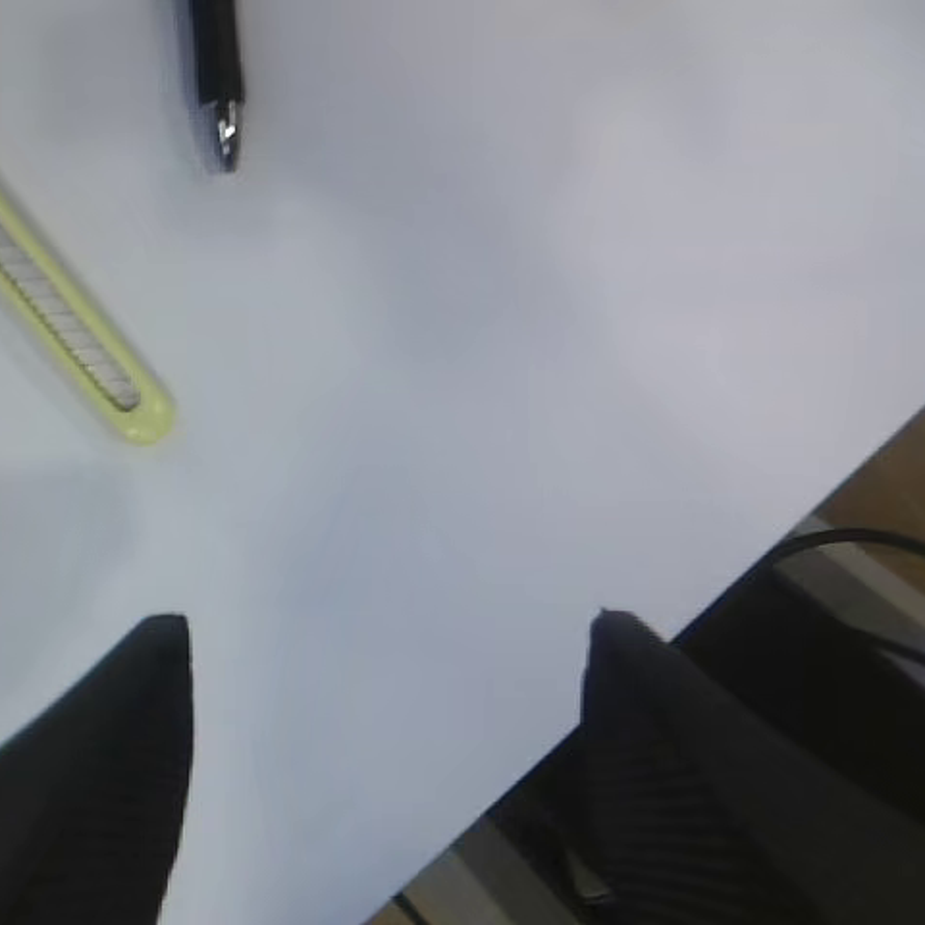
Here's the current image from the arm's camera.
Aligning the fingers with the pen at pixel 214,37, as seen in the wrist camera, takes a vertical move of eight centimetres up.
To be level with the pen at pixel 214,37, the gripper must still advance fifteen centimetres.
Centering the tool tip on the pen at pixel 214,37 calls for a sideways translation of four centimetres left.
